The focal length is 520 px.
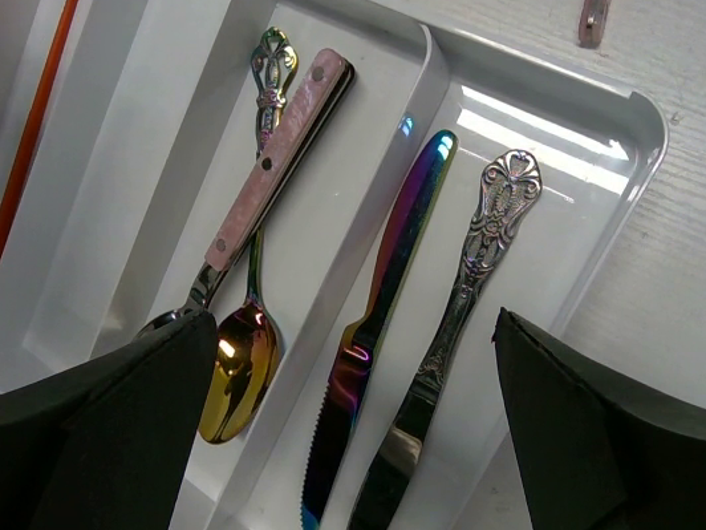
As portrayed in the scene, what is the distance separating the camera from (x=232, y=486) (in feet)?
0.85

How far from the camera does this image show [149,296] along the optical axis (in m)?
0.29

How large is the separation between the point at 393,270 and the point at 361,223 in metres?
0.03

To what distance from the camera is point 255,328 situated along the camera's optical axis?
0.846 ft

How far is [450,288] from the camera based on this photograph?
0.24 metres

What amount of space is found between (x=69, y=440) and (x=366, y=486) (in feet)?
0.65

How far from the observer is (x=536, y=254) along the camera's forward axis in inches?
8.80

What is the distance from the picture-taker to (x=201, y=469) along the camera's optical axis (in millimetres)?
288

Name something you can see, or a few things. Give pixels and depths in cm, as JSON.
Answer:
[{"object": "gold iridescent spoon", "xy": [238, 383], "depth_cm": 24.6}, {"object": "silver knife", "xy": [463, 298], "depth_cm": 23.3}, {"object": "iridescent knife", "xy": [377, 323], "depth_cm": 24.8}, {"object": "pink-handled spoon", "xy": [278, 157], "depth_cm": 23.9}]

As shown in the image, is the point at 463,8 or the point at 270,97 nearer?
the point at 463,8

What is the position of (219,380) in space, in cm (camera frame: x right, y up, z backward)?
(-6.2, -5.4, -24.6)

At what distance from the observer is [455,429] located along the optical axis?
0.24 metres

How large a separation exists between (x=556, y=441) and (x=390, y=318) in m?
0.15

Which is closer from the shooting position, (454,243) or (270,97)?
(454,243)

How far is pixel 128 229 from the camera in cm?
30.5

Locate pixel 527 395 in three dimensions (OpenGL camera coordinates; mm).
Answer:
(40, -30, -117)

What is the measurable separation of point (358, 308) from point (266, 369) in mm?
54

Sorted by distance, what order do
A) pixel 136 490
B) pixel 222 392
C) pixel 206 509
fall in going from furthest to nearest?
1. pixel 206 509
2. pixel 222 392
3. pixel 136 490
